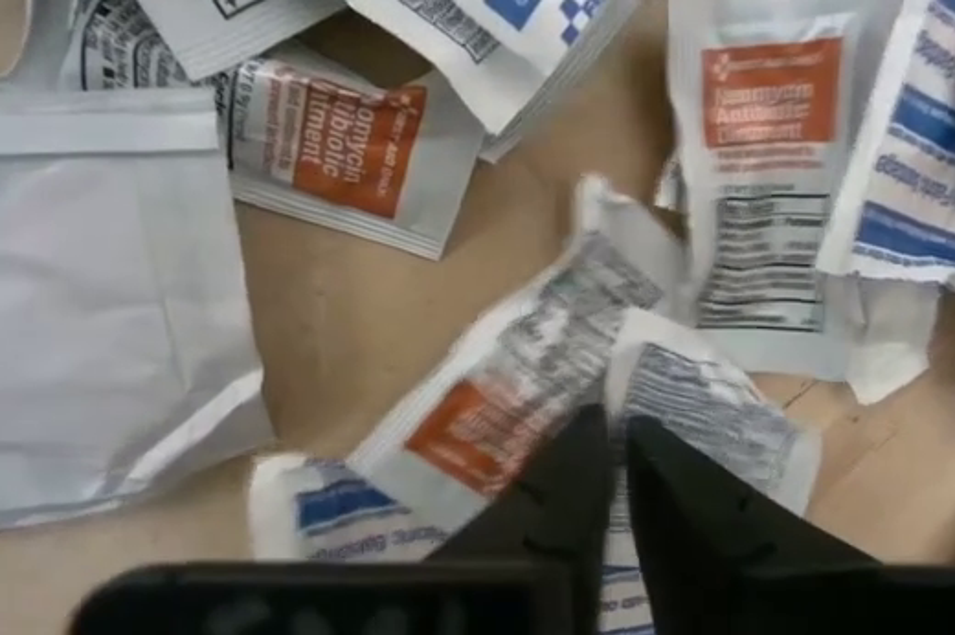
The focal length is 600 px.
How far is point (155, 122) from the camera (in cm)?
7.4
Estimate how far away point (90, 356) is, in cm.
8.1
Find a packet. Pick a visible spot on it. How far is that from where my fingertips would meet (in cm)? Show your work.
Where the fingertips would meet: pixel (611, 440), depth ≈ 11.0 cm
Packet: pixel (107, 347), depth ≈ 8.1 cm
Ahead = object depth - fingertip depth = 8.1 - 11.0 = -2.9 cm
Right of the fingertips ≈ -7.2 cm
Down from the fingertips ≈ -1.8 cm
Straight-line distance = √(ahead² + right² + down²) = √((-2.9)² + (-7.2)² + (-1.8)²) = 8.0 cm
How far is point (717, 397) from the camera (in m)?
0.10
